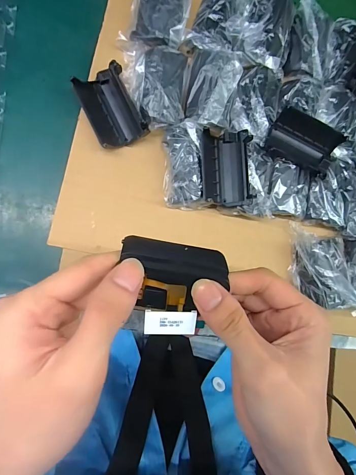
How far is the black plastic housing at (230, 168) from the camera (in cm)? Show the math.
Edge pixels: (226, 131), (228, 207)
Physical span ≈ 7.3 cm
Span in pixels = √((228 - 226)² + (207 - 131)²) = 76 px
Focal length ≈ 290 px
Depth = focal length × physical span / span in pixels = 290 × 7.3 / 76 = 27.9 cm
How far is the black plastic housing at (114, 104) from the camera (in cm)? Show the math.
Edge pixels: (98, 72), (131, 143)
Physical span ≈ 7.4 cm
Span in pixels = √((131 - 98)² + (143 - 72)²) = 78 px
Depth = focal length × physical span / span in pixels = 290 × 7.4 / 78 = 27.5 cm
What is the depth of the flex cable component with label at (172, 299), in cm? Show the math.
Edge pixels: (144, 311), (196, 311)
Physical span ≈ 3.2 cm
Span in pixels = 196 - 144 = 52 px
Depth = focal length × physical span / span in pixels = 290 × 3.2 / 52 = 17.8 cm
